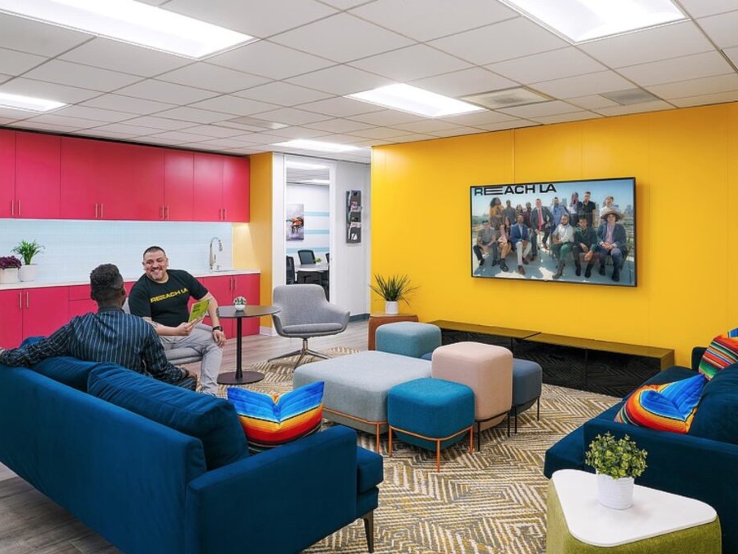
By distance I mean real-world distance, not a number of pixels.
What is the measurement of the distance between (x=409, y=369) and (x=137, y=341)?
2156 mm

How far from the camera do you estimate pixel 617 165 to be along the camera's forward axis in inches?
239

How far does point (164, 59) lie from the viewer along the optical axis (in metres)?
4.16

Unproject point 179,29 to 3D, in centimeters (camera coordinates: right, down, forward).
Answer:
(-125, -163, 392)

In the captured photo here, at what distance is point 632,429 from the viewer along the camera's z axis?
2.66 m

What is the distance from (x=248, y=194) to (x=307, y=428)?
23.7ft

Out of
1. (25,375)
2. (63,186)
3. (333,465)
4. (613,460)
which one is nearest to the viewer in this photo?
(613,460)

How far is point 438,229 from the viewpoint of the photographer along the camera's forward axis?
762 centimetres

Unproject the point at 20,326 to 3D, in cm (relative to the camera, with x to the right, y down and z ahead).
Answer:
(-392, 55, 670)

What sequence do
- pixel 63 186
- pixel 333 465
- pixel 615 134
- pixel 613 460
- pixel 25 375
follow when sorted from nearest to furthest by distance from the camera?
1. pixel 613 460
2. pixel 333 465
3. pixel 25 375
4. pixel 615 134
5. pixel 63 186

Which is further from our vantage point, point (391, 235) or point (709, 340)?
point (391, 235)

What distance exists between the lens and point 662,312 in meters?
5.88

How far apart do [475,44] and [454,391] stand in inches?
90.5

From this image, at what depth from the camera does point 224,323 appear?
28.2ft

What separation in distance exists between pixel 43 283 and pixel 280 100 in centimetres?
372

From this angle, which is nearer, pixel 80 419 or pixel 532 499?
pixel 80 419

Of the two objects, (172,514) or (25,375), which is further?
(25,375)

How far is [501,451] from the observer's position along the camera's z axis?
424 centimetres

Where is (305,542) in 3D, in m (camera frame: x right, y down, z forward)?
(-0.27, 1.11, 2.49)

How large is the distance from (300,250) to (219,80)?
7.67 metres

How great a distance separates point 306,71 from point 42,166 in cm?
423

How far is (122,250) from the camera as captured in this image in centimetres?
821

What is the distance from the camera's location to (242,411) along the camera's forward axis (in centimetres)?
254
